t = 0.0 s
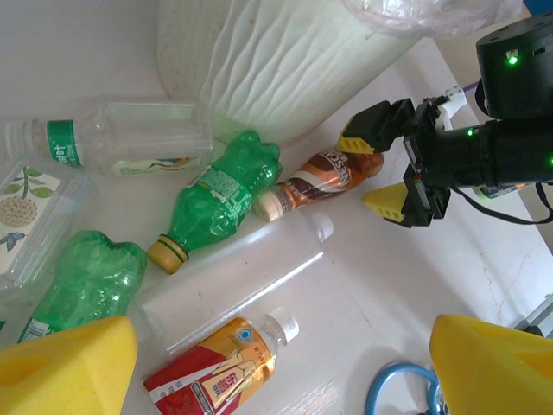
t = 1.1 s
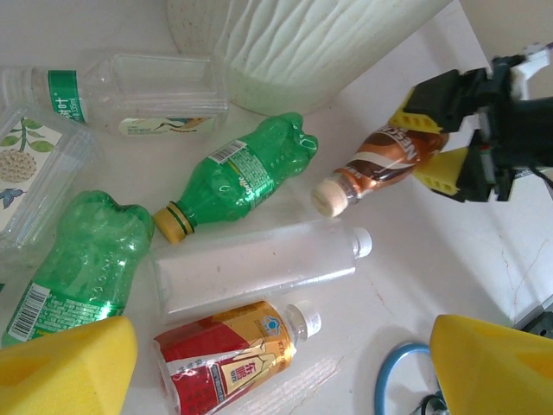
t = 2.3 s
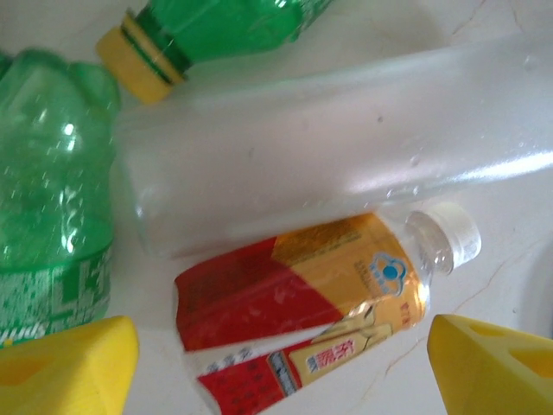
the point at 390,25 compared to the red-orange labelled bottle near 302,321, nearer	The red-orange labelled bottle near 302,321.
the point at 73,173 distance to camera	114 millimeters.
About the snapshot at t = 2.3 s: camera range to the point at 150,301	173 millimeters.
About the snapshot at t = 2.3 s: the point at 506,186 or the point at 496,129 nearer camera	The point at 496,129.
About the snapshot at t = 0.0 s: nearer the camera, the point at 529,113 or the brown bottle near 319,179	The point at 529,113.
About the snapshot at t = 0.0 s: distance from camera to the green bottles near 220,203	294 millimeters.
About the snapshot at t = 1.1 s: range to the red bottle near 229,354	234 millimeters.
